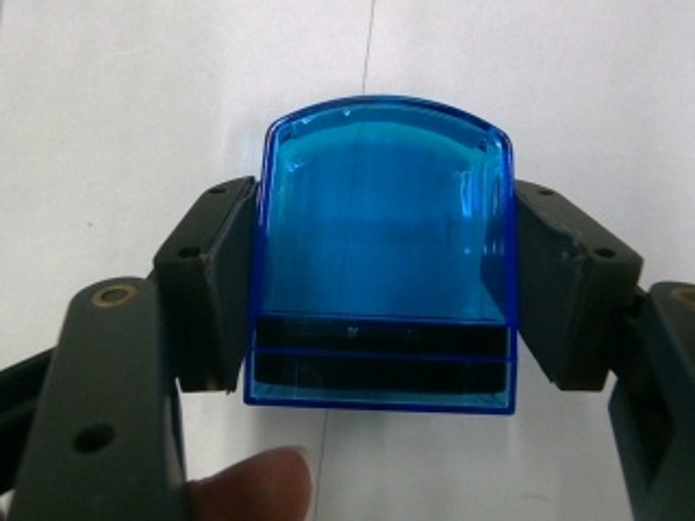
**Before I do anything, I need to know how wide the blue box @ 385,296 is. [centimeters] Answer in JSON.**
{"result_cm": 4.9}

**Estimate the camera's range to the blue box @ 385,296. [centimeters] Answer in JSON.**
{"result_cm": 8.8}

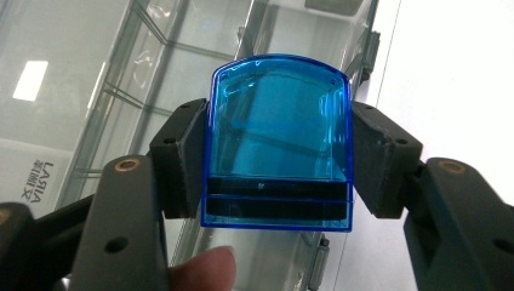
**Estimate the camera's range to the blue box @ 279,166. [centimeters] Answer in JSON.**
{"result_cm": 8.9}

